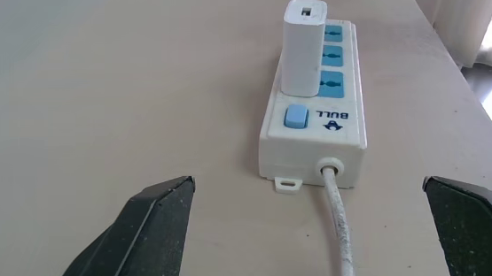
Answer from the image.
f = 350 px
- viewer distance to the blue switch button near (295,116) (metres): 0.188
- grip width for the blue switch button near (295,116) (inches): 0.5
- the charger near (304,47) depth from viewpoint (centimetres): 18.4
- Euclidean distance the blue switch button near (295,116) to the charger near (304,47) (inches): 1.4
